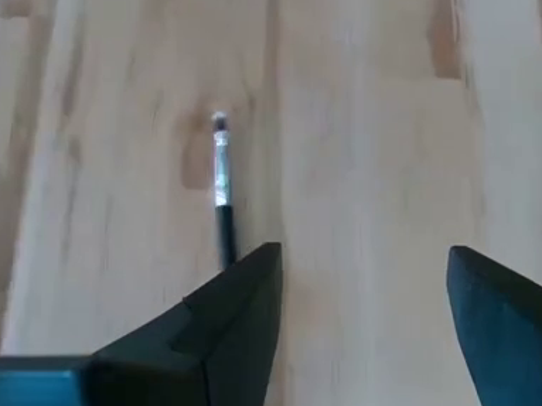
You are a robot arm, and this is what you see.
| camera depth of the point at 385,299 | 172 mm |
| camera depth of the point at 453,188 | 181 mm |
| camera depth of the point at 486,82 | 192 mm |
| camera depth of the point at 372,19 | 201 mm |
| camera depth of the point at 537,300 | 72 mm |
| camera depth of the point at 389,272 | 174 mm |
